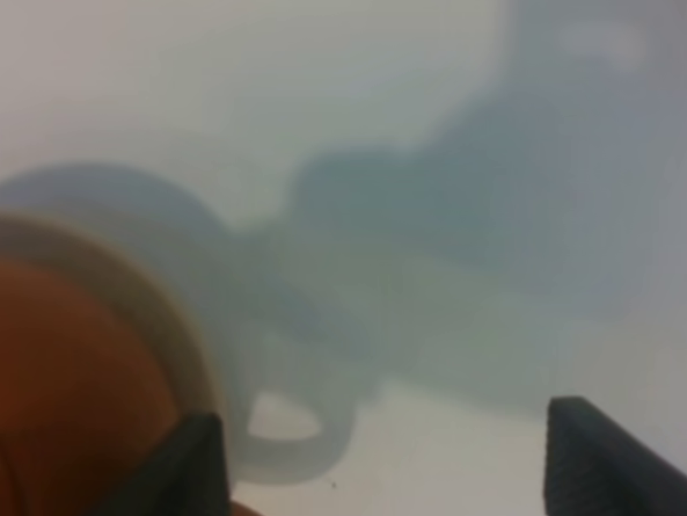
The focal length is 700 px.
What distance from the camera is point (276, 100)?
0.17 m

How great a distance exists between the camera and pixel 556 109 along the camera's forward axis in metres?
0.18

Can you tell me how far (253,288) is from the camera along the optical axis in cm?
17.2

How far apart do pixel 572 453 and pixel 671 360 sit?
89 mm

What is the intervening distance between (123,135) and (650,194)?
13.2 centimetres

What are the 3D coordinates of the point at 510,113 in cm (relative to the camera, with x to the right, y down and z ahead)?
(4.2, -3.6, 17.7)

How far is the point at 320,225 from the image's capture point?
0.17 meters

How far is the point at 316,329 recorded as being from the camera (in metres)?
0.17

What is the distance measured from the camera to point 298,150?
173 mm

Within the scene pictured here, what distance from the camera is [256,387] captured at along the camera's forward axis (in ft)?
0.57

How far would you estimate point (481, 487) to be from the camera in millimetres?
177

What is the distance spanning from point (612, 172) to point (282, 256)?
8.6 centimetres

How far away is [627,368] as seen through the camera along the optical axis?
179 millimetres

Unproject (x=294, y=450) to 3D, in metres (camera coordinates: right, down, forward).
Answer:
(-0.012, 0.047, 0.174)

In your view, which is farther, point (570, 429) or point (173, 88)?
point (173, 88)

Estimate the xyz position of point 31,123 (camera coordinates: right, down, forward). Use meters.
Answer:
(-0.073, -0.032, 0.169)

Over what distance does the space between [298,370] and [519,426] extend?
0.06 m

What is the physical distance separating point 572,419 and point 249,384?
8.7cm

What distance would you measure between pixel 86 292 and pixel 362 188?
0.227 feet

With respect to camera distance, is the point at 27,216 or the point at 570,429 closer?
the point at 570,429

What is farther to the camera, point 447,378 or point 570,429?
point 447,378
